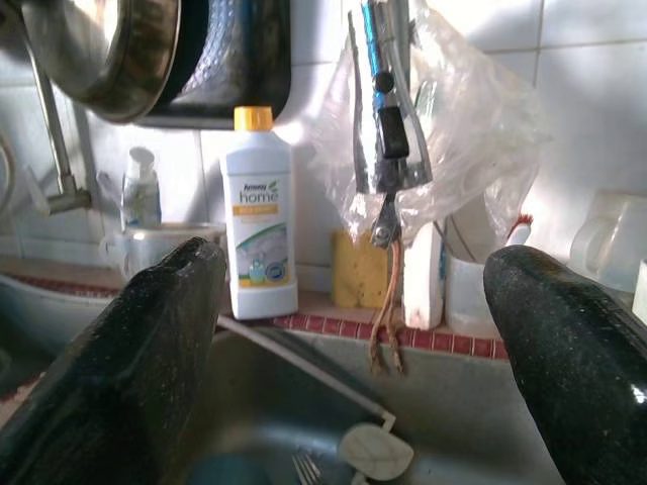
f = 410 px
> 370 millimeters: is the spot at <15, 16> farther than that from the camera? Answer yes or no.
Yes.
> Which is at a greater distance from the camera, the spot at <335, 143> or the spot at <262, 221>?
spot at <262, 221>
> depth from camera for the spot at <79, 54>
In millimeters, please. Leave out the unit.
456
